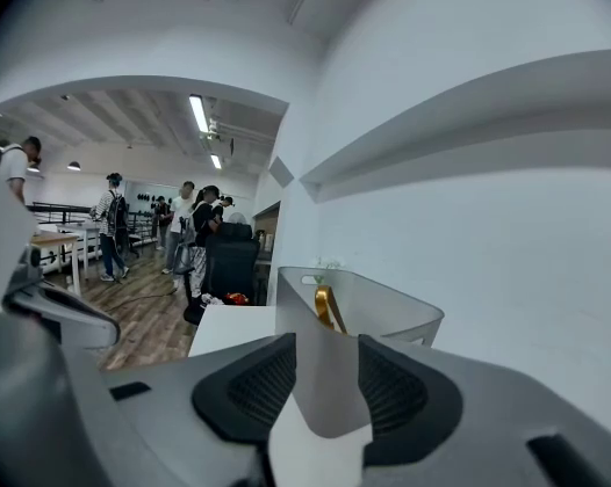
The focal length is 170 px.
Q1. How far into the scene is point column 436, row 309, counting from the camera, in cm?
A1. About 26.9 cm from the camera.

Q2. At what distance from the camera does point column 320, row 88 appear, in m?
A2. 1.131 m from the camera.

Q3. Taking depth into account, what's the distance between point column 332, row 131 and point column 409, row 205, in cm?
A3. About 56.3 cm apart.

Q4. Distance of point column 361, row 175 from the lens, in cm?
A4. Approximately 79.4 cm.

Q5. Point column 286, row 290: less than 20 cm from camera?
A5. no

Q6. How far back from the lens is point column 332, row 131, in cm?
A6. Approximately 79.6 cm.

